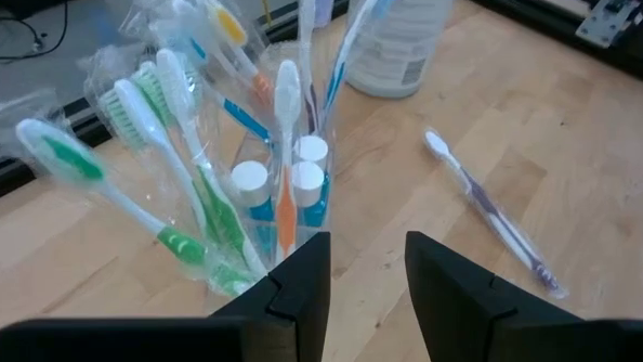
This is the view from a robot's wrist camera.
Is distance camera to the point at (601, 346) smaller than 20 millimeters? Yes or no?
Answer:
No.
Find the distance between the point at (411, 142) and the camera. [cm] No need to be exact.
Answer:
38 centimeters.
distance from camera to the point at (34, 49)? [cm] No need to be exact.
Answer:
168 centimeters.
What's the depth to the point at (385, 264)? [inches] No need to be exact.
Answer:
11 inches.
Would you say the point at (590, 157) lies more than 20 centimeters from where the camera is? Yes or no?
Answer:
Yes.
